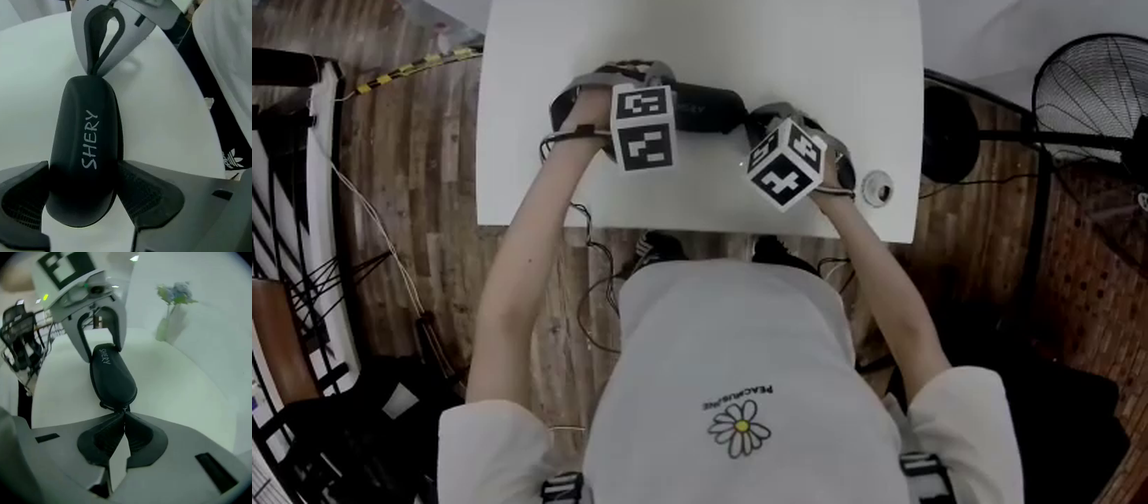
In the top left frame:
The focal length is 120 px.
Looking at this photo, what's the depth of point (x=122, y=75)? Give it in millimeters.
Looks like 189 millimeters.
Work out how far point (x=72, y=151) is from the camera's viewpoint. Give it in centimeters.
Its depth is about 9.9 centimeters.
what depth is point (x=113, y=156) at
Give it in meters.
Its depth is about 0.118 meters.
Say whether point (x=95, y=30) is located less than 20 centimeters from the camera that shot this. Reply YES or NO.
YES
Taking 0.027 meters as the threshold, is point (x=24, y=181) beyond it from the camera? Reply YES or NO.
YES
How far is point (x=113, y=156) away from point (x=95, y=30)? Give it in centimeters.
The distance is about 15.1 centimeters.
